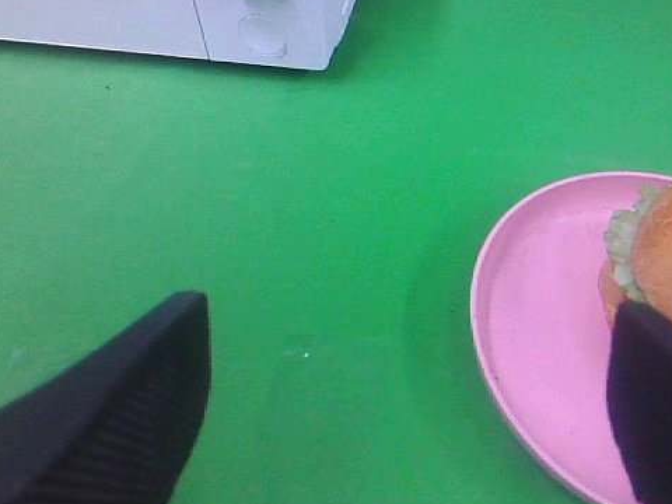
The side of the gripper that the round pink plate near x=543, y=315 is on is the right.
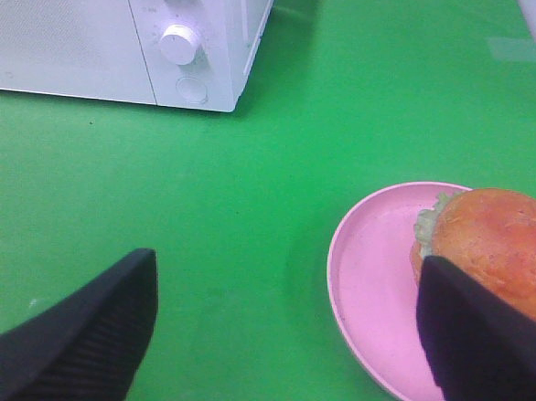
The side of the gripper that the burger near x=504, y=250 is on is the right.
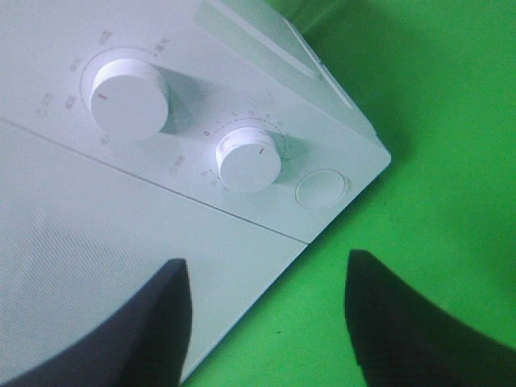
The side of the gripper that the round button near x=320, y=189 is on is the right.
